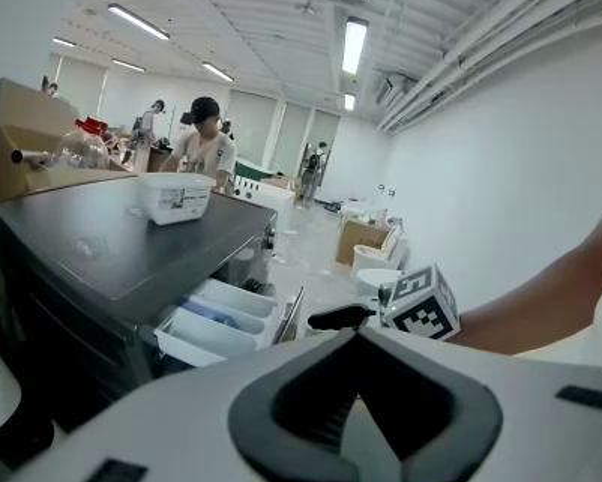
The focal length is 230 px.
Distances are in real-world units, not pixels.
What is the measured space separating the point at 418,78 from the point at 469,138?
1.561 meters

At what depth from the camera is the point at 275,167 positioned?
4879 millimetres

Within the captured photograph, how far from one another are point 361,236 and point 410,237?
0.665 m

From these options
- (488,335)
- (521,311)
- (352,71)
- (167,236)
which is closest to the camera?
(521,311)

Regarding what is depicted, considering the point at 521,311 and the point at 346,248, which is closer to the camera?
the point at 521,311

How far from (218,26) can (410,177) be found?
12.943 feet

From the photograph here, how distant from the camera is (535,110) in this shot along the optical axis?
0.815 m

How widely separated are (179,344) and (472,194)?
81.45 inches

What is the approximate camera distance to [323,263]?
3028 mm

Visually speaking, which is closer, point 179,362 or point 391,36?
point 179,362

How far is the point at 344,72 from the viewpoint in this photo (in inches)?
120.05

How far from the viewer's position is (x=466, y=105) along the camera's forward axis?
174.3cm

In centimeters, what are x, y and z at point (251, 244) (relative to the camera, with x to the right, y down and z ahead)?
(-11.3, 0.8, 52.7)

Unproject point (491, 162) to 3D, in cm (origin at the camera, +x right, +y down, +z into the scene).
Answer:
(146.5, -58.3, 129.4)

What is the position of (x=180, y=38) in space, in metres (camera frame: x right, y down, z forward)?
(-2.547, -3.731, 3.240)

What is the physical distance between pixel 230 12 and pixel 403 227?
3.955 metres

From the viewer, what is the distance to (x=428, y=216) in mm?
2311

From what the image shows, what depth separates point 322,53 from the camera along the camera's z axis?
2.744 metres

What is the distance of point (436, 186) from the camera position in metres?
2.248

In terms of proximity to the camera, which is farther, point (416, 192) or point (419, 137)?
point (419, 137)

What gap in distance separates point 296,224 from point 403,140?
2.683 m

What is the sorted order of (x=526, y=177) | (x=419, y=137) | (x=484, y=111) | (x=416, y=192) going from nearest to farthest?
(x=526, y=177) → (x=484, y=111) → (x=416, y=192) → (x=419, y=137)

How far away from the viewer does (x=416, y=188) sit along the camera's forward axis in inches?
112.14
